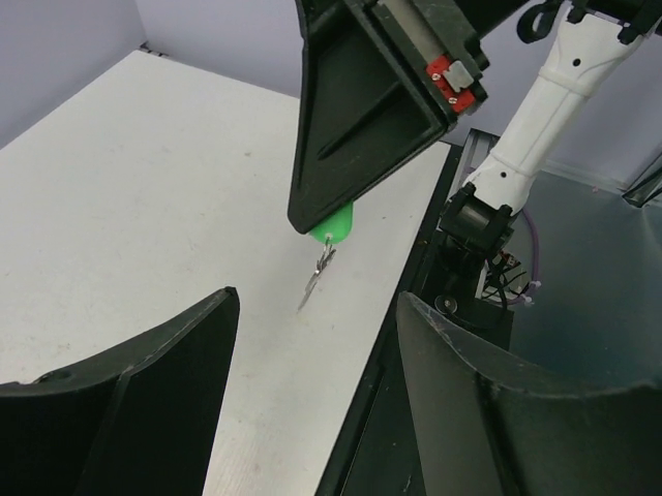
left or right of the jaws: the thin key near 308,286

I'd say left.

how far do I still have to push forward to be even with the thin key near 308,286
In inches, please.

Around 9.1 inches to go.

